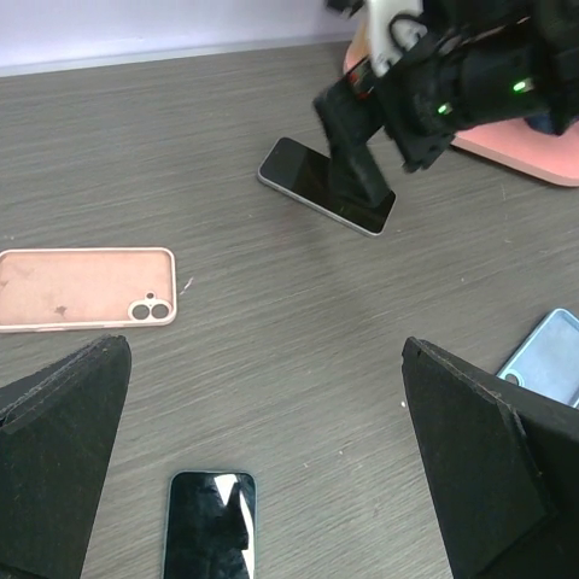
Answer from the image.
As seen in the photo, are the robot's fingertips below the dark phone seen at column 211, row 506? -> No.
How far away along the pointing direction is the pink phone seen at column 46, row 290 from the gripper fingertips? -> Approximately 20.1 cm.
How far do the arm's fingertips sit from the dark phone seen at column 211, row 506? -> The dark phone seen at column 211, row 506 is 27.6 cm away.
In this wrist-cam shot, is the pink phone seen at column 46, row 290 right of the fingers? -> no
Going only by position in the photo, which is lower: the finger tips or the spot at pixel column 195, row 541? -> The spot at pixel column 195, row 541 is lower in the photo.
